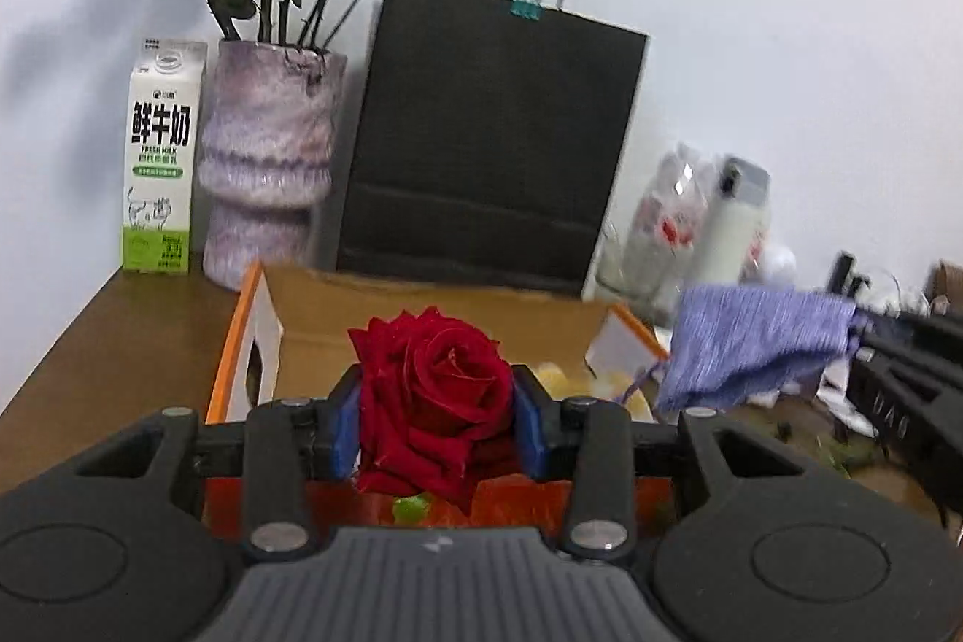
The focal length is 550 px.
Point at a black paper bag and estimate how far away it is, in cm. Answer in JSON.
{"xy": [492, 125], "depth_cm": 49.9}
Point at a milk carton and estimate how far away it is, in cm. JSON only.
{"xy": [168, 72], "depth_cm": 44.7}
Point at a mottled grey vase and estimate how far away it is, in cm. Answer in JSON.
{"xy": [273, 98], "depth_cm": 44.2}
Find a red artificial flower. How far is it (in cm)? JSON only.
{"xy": [435, 381], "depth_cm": 12.8}
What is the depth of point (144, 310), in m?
0.439
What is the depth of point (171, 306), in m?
0.459
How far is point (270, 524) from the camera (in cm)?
6.2
